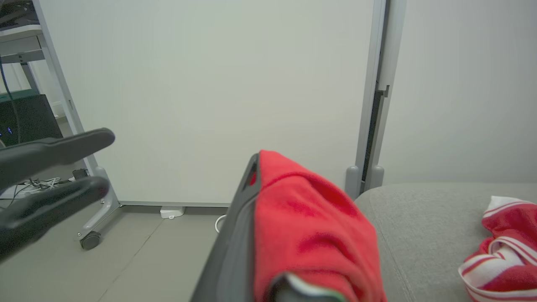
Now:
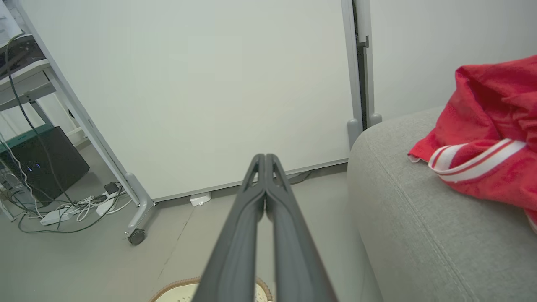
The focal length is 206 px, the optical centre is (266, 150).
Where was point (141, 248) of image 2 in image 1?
[91, 255]
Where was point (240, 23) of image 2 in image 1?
[258, 40]
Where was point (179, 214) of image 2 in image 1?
[144, 223]
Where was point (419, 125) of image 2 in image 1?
[435, 205]
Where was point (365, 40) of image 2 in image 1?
[384, 89]
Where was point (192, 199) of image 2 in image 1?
[162, 211]
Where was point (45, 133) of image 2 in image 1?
[26, 99]
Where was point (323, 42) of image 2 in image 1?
[341, 80]
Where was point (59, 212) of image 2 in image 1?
[16, 188]
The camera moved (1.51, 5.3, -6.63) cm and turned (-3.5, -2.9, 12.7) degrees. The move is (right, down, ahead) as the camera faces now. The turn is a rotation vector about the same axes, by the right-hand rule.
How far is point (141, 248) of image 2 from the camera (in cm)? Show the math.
Match in image 1: (91, 255)
Lens distortion: too large to triangulate
Depth by eye ~ 82.5 cm
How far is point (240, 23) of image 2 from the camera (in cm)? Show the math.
Match in image 1: (258, 40)
Lens distortion: small
Without the rotation = (258, 40) rotated by (3.5, 2.9, -12.7) degrees = (242, 27)
Shift in y = 27 - 23 = 4 px, too small to triangulate
Depth by eye ~ 60.7 cm
